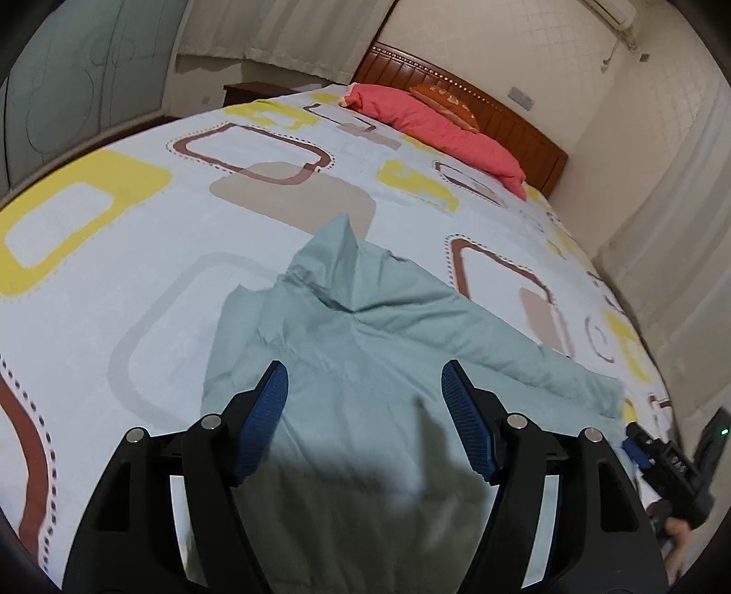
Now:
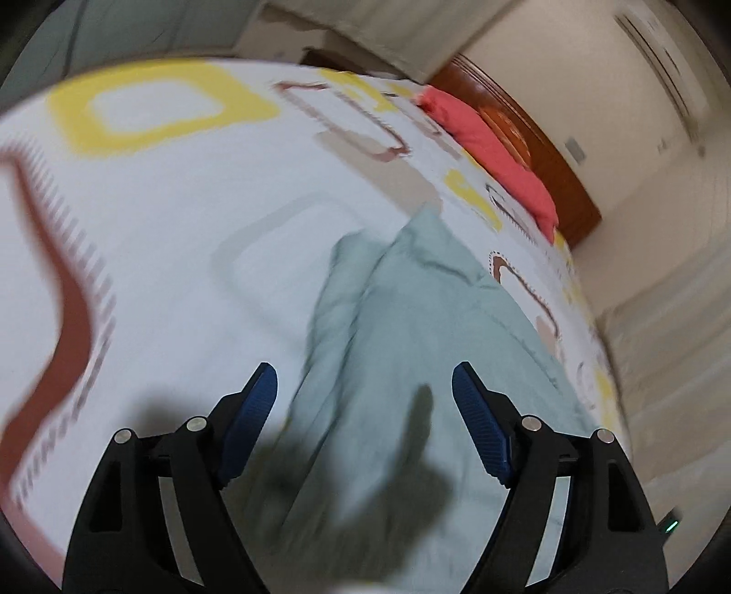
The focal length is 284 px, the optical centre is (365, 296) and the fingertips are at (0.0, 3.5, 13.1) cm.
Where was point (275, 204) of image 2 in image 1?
[162, 286]
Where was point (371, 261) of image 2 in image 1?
[256, 313]
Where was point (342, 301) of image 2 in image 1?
[228, 370]
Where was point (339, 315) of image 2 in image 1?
[223, 389]
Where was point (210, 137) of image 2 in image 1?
[101, 236]
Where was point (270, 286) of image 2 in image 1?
[160, 377]
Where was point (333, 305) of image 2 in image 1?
[219, 379]
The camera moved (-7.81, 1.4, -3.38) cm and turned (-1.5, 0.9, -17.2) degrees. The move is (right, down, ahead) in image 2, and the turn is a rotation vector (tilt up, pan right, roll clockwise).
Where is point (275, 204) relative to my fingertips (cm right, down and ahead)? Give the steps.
In image 1: (162, 286)
Lens distortion: too large to triangulate
Depth by eye ≈ 20.6 cm
Right of the camera ≈ -7.1 cm
Down from the camera ≈ -7.2 cm
Offset = (right, down, depth) − fingertips = (-7.1, -7.2, 20.6) − (0.0, 3.5, 13.1) = (-7.1, -10.7, 7.5) cm
If I closed now, would that point be between the fingertips? no
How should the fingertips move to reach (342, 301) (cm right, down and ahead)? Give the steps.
In image 1: (228, 370)
Lens distortion: too large to triangulate
Depth by eye ≈ 16.3 cm
Right of the camera = (x − centre x) × depth / focal length = (342 − 365) × 16.3 / 284 = -1.3 cm
Down from the camera = (y − centre y) × depth / focal length = (301 − 296) × 16.3 / 284 = 0.3 cm
Offset = (right, down, depth) − fingertips = (-1.3, 0.3, 16.3) − (0.0, 3.5, 13.1) = (-1.3, -3.2, 3.2) cm
If I closed now, would that point be between the fingertips? no
